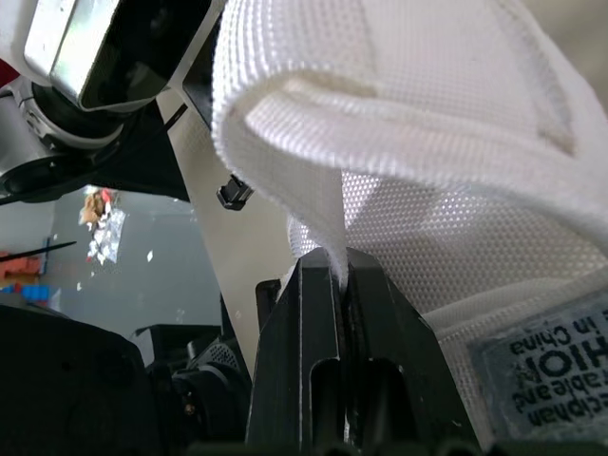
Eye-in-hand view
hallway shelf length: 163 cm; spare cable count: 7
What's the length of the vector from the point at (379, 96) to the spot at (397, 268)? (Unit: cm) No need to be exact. 6 centimetres
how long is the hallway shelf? the hallway shelf is 163 cm long.
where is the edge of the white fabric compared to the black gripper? the fabric's edge is between the gripper's black fingers.
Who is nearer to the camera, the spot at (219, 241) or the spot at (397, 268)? the spot at (397, 268)
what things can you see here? white mesh fabric, a black gripper, a label, robot parts, a grey floor with some clutter
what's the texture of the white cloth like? it has a fine mesh texture with lots of tiny dots or holes.
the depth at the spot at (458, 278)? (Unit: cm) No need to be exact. 9 centimetres
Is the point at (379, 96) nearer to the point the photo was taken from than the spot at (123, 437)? yes
